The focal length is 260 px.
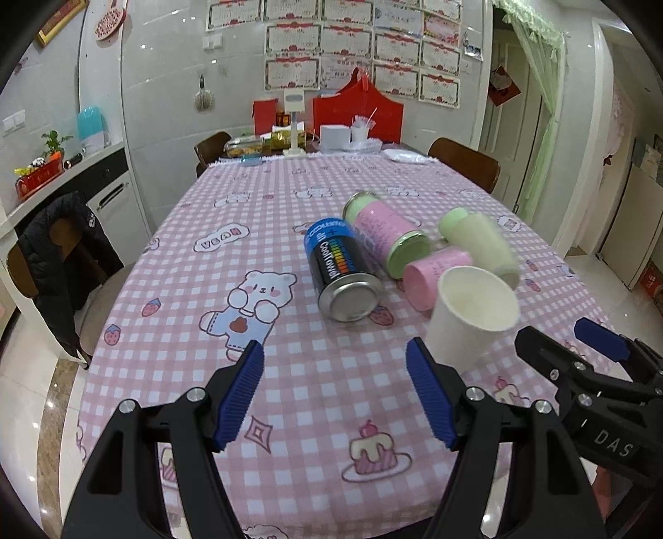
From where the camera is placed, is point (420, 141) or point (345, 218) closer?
point (345, 218)

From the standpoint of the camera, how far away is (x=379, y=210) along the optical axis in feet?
1.068

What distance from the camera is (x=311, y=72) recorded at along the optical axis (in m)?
0.965

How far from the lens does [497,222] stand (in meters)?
0.482

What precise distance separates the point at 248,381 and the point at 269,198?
1.521 ft

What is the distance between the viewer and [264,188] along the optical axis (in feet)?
1.787

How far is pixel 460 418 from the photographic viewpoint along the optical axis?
0.222 feet

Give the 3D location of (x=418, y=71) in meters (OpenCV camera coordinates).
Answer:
(0.466, -1.124, 1.004)

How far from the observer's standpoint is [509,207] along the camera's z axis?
196.0 centimetres

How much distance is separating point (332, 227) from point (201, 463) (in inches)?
10.35

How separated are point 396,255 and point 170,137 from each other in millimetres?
1396

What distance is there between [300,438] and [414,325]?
0.165 meters

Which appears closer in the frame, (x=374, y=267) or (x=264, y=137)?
(x=374, y=267)

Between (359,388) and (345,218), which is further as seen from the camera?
(345,218)

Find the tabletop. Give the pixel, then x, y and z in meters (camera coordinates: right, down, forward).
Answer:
[174,265], at (-0.235, -0.017, 0.324)

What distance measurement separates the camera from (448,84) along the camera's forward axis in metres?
1.053

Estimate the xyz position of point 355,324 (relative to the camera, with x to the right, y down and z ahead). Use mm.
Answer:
(23, 49, 264)

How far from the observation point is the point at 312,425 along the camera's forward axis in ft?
0.590
